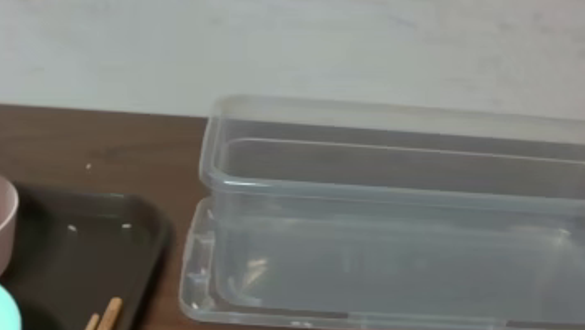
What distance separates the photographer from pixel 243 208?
0.296 meters

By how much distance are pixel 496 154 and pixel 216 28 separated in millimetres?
318

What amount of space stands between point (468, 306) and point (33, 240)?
12.14 inches

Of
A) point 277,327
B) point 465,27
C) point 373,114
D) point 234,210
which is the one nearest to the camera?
point 234,210

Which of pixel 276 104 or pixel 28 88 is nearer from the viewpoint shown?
pixel 276 104

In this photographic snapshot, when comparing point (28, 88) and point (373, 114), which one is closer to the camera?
point (373, 114)

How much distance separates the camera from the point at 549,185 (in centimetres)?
42.9

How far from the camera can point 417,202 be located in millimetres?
297

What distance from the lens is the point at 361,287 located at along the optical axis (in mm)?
340

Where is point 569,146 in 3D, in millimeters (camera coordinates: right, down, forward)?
(211, -14, 415)

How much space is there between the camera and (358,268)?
331 millimetres

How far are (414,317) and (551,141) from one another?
0.179m

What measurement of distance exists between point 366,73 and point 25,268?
0.403 metres

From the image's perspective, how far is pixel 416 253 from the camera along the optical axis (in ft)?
1.079

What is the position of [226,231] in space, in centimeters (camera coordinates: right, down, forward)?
(-3.8, 3.9, 30.7)

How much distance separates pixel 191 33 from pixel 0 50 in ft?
0.677

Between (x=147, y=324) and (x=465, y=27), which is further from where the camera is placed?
(x=465, y=27)

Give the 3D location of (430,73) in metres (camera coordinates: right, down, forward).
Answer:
(0.154, -0.102, 0.610)

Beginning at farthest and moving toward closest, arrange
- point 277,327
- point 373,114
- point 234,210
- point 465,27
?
point 465,27, point 373,114, point 277,327, point 234,210

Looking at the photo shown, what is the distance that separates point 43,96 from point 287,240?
1.362 feet

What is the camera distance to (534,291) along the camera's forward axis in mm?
368

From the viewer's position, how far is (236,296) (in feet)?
1.101

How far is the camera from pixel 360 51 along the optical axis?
59.5 centimetres
